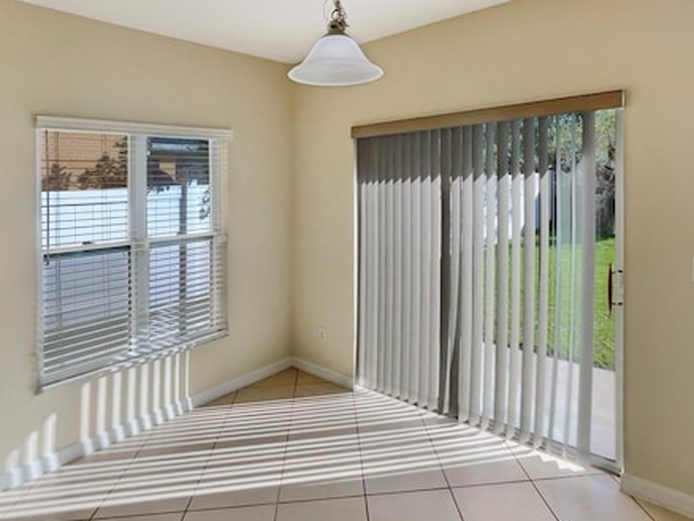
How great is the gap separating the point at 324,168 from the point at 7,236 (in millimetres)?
2024

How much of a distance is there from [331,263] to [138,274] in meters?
1.35

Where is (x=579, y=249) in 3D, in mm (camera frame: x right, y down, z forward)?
(1198, -59, 2561)

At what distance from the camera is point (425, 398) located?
3418 millimetres

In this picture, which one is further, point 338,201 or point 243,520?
point 338,201

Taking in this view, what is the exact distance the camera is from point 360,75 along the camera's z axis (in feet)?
6.00

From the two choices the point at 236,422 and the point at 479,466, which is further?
the point at 236,422

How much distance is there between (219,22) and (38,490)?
268 cm

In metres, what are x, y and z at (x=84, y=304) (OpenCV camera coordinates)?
(-1.49, 0.25, 2.99)

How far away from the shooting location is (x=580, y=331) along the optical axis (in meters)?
2.60

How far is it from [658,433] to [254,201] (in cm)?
288

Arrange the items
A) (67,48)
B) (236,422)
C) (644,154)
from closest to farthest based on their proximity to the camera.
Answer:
1. (644,154)
2. (67,48)
3. (236,422)

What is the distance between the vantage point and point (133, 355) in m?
3.23

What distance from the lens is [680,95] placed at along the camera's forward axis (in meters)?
2.11

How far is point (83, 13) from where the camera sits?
2758 millimetres

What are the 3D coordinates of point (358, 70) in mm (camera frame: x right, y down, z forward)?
(44, -688, 1788)

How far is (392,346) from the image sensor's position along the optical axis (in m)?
3.59

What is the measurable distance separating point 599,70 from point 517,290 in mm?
1212

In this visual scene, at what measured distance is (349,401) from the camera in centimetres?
365

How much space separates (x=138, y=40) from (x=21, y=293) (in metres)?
1.59

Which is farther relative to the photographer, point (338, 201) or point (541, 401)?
point (338, 201)

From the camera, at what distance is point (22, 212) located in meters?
2.67

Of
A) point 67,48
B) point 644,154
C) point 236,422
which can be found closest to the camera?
point 644,154
